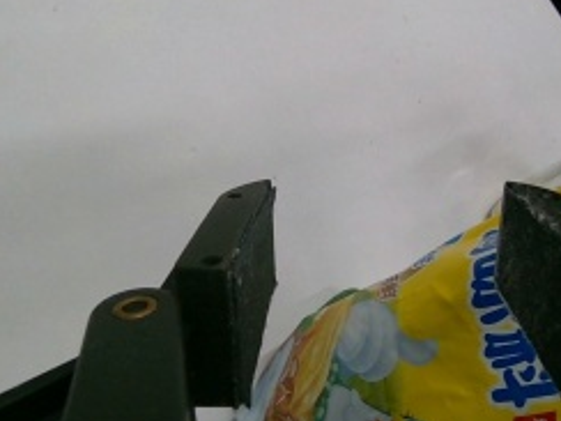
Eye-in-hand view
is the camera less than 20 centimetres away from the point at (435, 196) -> No
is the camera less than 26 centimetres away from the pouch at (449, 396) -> Yes
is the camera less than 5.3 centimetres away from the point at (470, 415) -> No
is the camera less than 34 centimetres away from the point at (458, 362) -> Yes
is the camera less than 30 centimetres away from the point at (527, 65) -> No
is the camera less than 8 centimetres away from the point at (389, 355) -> No
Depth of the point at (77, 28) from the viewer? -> 25.0 centimetres
